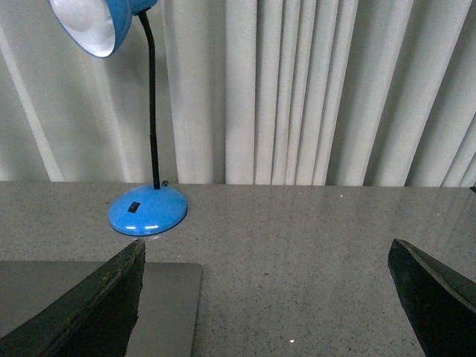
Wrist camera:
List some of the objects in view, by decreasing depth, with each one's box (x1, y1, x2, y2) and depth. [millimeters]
- white curtain: [0, 0, 476, 187]; 533 mm
- dark gray mat: [0, 261, 202, 357]; 371 mm
- blue desk lamp: [49, 0, 187, 236]; 357 mm

